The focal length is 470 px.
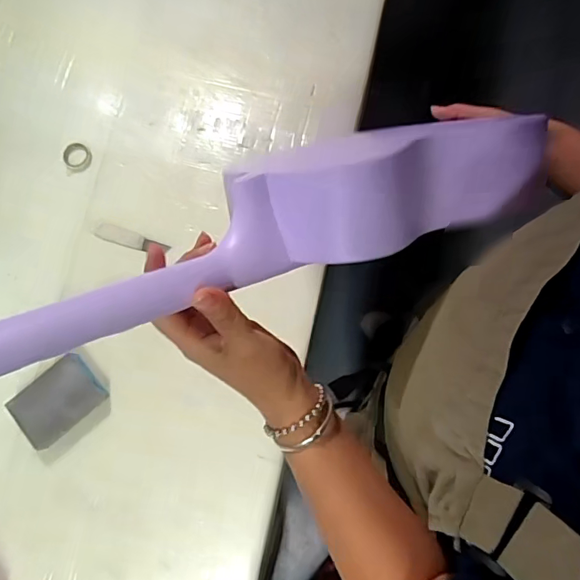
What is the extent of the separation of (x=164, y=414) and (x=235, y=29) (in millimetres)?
517

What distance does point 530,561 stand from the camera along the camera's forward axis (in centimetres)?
18.5

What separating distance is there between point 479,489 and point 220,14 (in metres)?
0.655

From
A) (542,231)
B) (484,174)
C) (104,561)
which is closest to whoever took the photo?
(542,231)

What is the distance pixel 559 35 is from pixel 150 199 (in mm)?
1584

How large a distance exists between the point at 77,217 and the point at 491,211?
1.695 feet

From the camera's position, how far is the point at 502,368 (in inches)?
9.62

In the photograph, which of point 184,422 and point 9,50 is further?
point 9,50

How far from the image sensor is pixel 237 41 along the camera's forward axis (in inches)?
25.47

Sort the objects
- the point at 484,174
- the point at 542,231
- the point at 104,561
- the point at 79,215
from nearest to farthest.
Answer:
1. the point at 542,231
2. the point at 484,174
3. the point at 104,561
4. the point at 79,215

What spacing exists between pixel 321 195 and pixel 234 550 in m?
0.448

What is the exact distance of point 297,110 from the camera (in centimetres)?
63.0

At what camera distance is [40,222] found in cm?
63.9

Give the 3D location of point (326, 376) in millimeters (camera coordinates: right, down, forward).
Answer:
(55, 131, 714)

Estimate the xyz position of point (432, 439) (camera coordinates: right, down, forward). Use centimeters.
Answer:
(8.2, 8.6, 27.2)

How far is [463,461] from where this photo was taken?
0.240 metres

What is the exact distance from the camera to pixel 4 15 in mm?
692

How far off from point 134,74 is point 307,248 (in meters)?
0.508

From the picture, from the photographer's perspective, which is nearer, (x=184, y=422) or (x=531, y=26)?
(x=184, y=422)

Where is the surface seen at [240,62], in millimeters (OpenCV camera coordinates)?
(-68, -314, 654)

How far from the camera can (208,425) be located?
0.573 metres

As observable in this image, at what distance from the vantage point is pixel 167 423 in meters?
0.576

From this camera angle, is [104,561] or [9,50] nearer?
[104,561]
